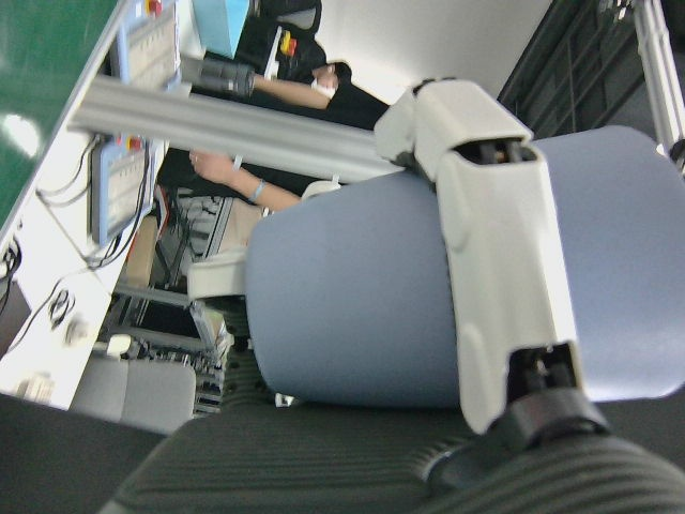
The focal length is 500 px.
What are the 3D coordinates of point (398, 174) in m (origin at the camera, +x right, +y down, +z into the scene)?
(0.013, -0.020, 0.115)

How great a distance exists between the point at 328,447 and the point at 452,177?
0.05 metres

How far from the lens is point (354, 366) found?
105 millimetres

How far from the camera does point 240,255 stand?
128 mm

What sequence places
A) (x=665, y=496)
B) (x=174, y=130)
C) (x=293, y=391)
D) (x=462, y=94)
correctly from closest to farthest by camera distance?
1. (x=665, y=496)
2. (x=462, y=94)
3. (x=293, y=391)
4. (x=174, y=130)

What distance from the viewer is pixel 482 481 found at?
70 millimetres

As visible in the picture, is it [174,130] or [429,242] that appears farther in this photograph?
[174,130]

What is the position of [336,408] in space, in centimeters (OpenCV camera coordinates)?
(-0.2, 3.4, 11.5)

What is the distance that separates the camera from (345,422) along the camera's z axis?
0.10 meters

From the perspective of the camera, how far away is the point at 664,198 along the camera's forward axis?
3.70 inches

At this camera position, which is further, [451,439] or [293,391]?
[293,391]

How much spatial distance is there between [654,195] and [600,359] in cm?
3.3

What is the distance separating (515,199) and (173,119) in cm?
58.1

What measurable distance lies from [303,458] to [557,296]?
50 millimetres

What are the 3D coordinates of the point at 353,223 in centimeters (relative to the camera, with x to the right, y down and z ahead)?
(0.2, -0.8, 10.8)

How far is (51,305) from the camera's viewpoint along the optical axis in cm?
83.0

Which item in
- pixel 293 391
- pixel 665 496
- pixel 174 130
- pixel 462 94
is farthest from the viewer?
pixel 174 130

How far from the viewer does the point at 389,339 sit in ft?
0.33

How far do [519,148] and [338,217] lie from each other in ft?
0.14

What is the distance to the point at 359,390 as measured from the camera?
109 millimetres

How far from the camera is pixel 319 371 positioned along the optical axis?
10.8 cm

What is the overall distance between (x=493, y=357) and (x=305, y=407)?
5.4cm
